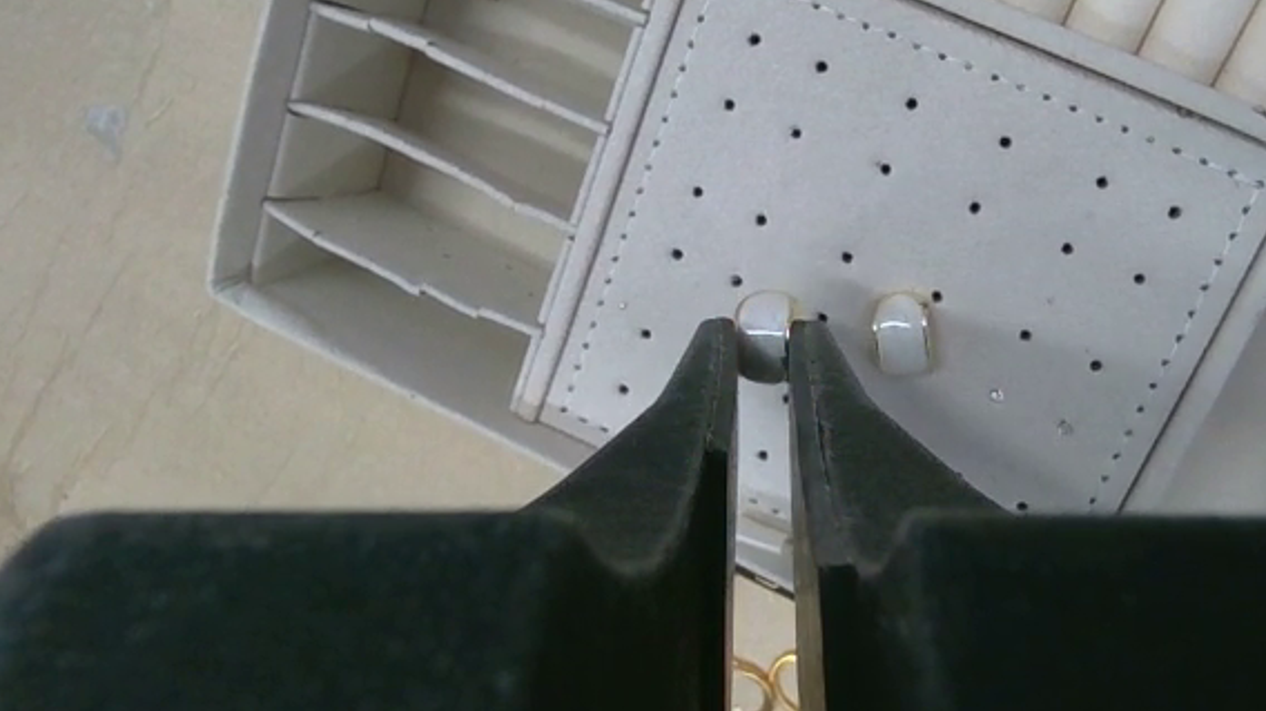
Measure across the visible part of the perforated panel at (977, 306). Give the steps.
Actual size ~ 10.0 cm
Endpoints: (628, 171), (1182, 386)
Size in pixels = sqrt((1182 - 628)**2 + (386 - 171)**2) = 594 px
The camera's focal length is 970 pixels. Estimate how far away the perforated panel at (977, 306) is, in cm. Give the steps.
Distance = focal length * actual size / size in pixels = 970 * 10.0 / 594 = 16.3 cm
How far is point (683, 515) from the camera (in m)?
0.08
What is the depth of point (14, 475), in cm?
32.2
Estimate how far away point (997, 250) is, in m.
0.16
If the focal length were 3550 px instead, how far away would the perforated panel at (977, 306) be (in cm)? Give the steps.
Distance = focal length * actual size / size in pixels = 3550 * 10.0 / 594 = 59.8 cm
